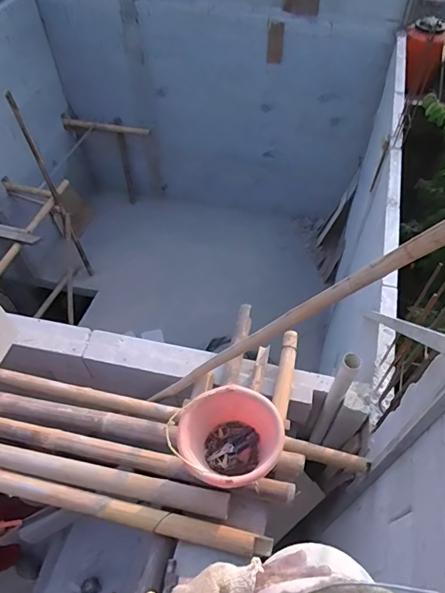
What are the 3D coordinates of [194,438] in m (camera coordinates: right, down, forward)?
(-0.080, 0.420, 1.230)

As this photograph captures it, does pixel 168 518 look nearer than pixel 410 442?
No

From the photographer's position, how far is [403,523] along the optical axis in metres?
1.01

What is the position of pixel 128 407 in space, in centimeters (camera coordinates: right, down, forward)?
(-32.8, 39.1, 148.4)

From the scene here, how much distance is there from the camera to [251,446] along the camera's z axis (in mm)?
1308

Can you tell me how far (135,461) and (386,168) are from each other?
2.08 meters

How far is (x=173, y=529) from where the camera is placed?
1.22m

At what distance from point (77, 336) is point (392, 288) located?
54.63 inches

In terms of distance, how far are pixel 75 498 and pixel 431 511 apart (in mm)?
992

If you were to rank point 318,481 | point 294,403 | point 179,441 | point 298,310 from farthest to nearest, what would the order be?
point 318,481, point 294,403, point 179,441, point 298,310

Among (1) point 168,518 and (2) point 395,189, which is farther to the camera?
(2) point 395,189

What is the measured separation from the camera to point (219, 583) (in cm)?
36.2

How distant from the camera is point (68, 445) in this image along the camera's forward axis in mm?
1402

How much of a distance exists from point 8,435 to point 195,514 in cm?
67.1

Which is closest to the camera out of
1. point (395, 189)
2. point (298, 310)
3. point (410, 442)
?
point (298, 310)

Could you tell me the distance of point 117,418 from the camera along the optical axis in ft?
4.75

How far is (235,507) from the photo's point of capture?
4.110 ft

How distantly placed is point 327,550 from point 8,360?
153.2cm

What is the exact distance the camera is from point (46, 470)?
134.7cm

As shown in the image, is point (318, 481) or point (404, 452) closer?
point (404, 452)

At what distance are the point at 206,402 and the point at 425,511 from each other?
623 mm

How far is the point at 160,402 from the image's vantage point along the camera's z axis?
1.54 m

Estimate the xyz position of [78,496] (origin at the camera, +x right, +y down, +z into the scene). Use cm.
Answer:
(-43.4, 60.8, 128.1)
